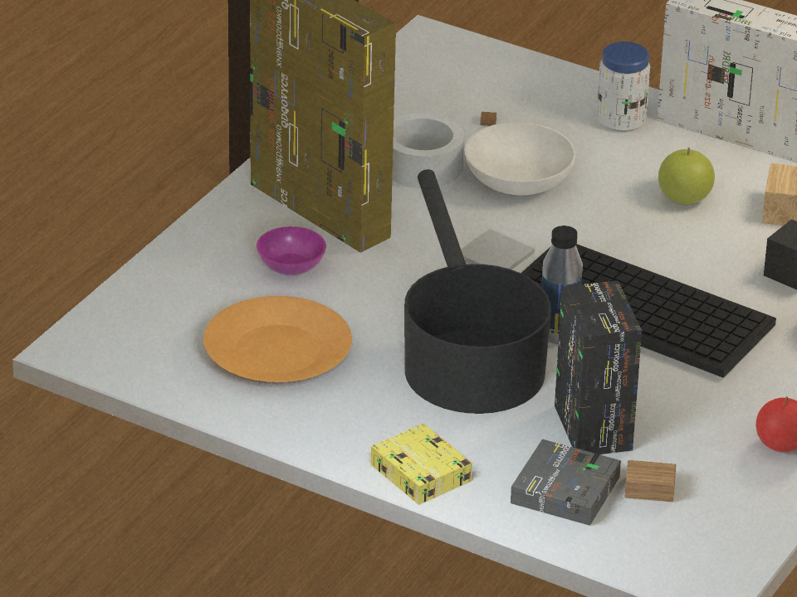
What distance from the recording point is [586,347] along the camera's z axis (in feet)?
12.25

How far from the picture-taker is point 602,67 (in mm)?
4361

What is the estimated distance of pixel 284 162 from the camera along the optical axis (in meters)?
4.20

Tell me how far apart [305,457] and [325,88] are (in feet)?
1.66

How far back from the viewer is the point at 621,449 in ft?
12.56

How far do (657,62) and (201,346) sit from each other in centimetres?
244.7

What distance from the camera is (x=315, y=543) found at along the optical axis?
16.690 feet

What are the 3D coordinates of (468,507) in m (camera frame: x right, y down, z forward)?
(0.078, 0.232, 3.743)

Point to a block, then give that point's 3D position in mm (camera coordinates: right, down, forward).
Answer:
(650, 481), at (280, 203, 3748)

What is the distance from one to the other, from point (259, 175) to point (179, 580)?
96.5 centimetres

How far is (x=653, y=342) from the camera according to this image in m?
3.99

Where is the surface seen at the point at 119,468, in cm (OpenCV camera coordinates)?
(-43.3, 26.3, 522.8)

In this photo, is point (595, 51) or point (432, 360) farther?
point (595, 51)

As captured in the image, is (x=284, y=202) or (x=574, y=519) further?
(x=284, y=202)

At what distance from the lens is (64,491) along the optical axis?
5178mm

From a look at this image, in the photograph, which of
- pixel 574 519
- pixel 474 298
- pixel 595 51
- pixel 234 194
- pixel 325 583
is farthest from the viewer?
pixel 595 51

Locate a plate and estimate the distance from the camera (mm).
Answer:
[277,338], 3991 mm

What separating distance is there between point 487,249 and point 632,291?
0.651 feet

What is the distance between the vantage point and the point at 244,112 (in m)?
5.76
